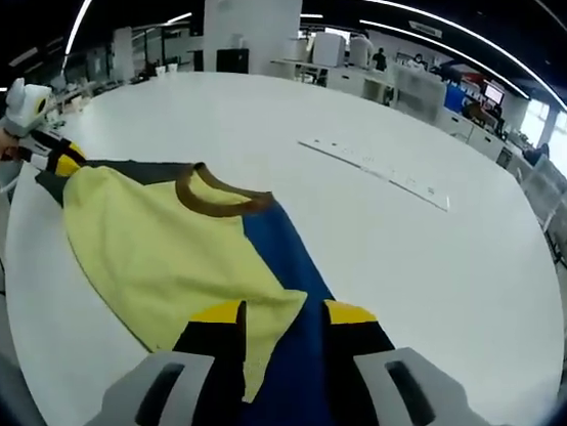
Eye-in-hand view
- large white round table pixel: (x=421, y=269)
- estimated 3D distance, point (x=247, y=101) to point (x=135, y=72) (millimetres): 6074
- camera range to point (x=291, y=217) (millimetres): 245
